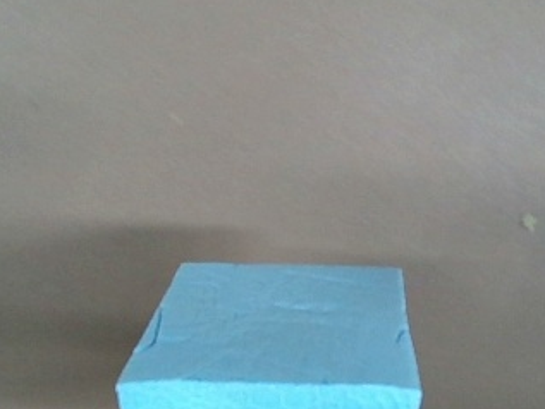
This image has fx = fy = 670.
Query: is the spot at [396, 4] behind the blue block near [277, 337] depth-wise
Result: Yes.
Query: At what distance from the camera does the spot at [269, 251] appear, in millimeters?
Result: 257 mm.
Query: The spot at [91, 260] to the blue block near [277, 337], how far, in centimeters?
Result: 13.6 cm.
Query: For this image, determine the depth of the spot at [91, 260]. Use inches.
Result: 10.0 in.
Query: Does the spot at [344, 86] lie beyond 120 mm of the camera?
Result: Yes.
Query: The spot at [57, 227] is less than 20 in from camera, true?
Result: Yes.
